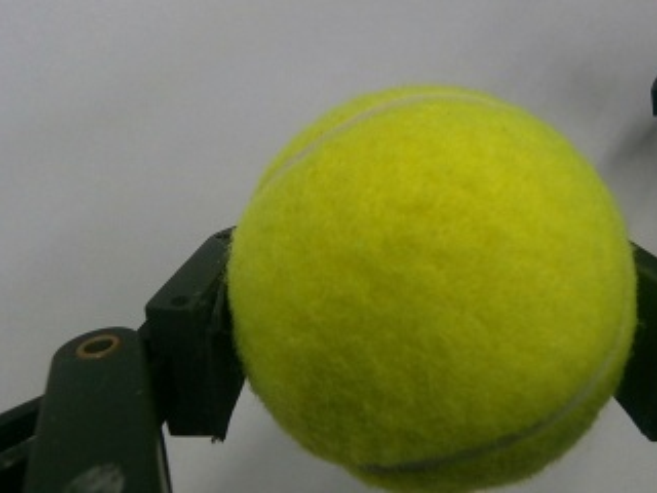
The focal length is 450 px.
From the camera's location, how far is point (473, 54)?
0.869 ft

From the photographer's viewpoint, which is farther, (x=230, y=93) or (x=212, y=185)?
(x=230, y=93)

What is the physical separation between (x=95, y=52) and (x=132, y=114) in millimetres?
39

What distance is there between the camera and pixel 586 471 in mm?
183

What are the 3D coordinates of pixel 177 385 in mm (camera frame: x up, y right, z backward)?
(-23, -25, -75)

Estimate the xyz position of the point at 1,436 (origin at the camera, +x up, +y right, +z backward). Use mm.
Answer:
(-25, -44, -63)

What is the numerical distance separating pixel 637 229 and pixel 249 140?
0.22m

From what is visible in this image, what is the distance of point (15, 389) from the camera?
0.538ft

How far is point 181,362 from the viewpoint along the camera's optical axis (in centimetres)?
7.3

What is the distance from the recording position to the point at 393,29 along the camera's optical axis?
10.23 inches

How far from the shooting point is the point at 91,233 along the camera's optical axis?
0.19 metres

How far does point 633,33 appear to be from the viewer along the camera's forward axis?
0.978ft

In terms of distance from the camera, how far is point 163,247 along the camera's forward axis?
19.0 centimetres

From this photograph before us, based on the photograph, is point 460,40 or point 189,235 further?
point 460,40

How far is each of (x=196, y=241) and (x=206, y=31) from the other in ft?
0.39

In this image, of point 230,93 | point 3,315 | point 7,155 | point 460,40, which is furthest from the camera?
point 460,40

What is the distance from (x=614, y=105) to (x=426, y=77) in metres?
0.13
